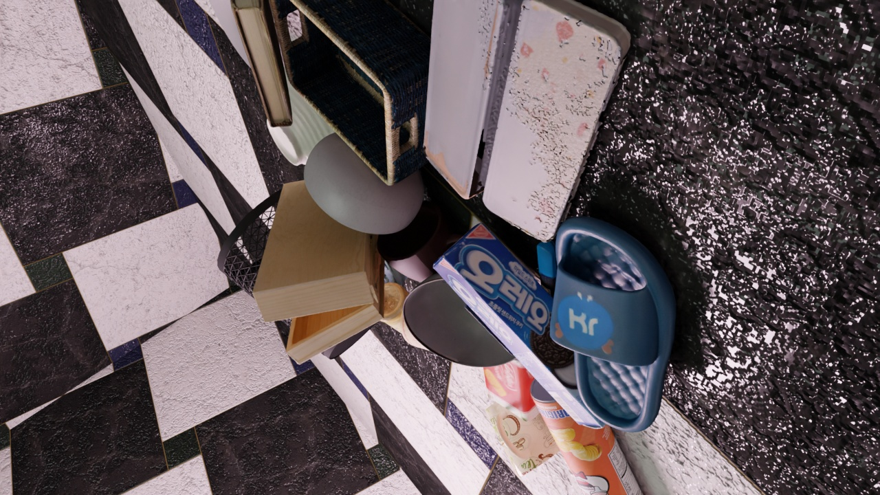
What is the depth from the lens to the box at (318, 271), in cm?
78.8
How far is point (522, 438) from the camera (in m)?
0.800
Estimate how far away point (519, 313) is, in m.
0.598
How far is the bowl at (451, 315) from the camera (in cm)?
73.0
